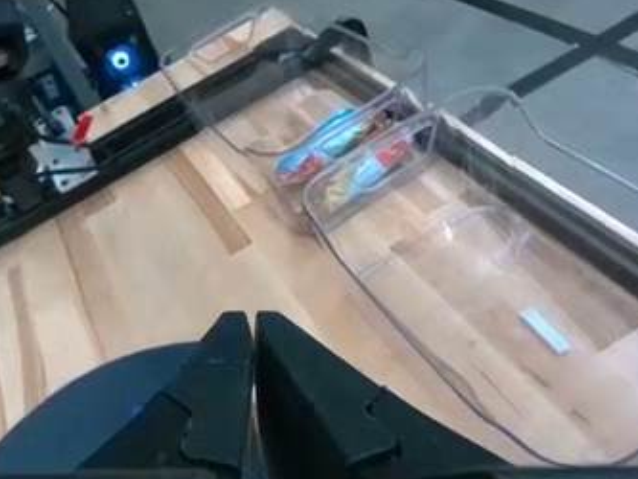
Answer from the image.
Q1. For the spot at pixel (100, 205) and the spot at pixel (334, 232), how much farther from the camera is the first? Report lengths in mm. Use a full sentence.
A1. The depth of the spot at pixel (100, 205) exceeds that of the spot at pixel (334, 232) by 110 millimeters.

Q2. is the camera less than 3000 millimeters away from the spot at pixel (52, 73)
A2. yep

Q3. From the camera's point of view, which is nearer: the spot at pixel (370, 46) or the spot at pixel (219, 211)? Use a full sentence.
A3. Comparing the spot at pixel (370, 46) with the spot at pixel (219, 211), the nearer to the camera is the spot at pixel (219, 211).

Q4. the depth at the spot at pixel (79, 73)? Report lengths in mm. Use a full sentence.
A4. Looking through the camera, the spot at pixel (79, 73) is about 1622 millimeters away.

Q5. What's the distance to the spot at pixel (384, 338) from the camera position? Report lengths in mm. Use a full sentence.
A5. In camera coordinates, the spot at pixel (384, 338) has a depth of 473 millimeters.

